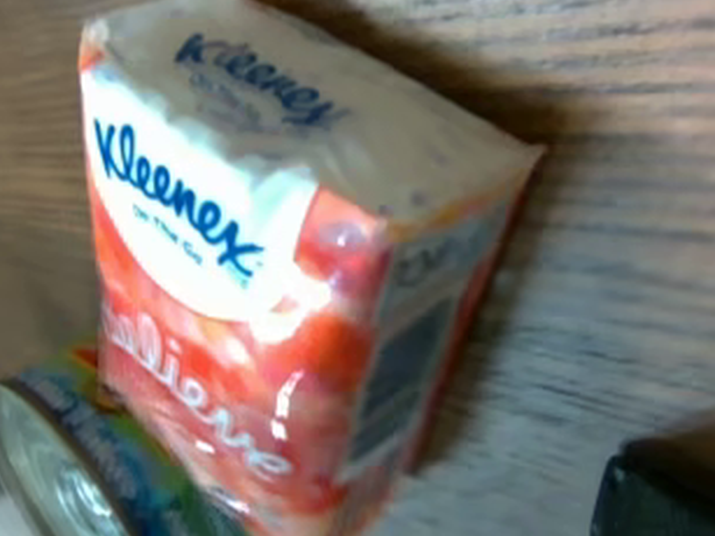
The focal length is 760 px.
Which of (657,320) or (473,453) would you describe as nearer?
(657,320)

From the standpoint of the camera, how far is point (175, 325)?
0.10 meters

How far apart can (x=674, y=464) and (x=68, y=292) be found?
0.508 feet

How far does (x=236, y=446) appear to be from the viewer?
4.03 inches

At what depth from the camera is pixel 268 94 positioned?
8.3cm

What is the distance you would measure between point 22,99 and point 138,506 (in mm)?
96

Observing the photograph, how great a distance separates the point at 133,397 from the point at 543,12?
0.08 m

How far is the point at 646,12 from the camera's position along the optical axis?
2.92 inches

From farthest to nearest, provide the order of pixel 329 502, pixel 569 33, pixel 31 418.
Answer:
pixel 31 418
pixel 329 502
pixel 569 33

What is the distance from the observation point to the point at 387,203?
7.4cm

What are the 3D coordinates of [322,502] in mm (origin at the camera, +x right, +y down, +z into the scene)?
(-5, 31, 104)

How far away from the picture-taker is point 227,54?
0.288ft

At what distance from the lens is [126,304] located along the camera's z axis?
0.340 feet

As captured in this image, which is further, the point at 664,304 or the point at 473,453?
the point at 473,453

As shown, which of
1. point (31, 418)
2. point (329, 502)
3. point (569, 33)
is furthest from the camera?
point (31, 418)

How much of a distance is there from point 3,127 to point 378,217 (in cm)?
14.5

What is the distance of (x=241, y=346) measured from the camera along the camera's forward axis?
0.09 metres

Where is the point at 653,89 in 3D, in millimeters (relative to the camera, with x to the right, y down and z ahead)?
(28, -18, 78)

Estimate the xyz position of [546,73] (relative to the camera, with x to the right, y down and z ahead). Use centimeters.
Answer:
(2.0, -2.1, 8.3)

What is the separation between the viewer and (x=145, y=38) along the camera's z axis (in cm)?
8.9

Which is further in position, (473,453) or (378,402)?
(473,453)

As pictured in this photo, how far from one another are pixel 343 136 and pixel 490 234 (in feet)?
0.07

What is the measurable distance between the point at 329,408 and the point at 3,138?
13.8 cm
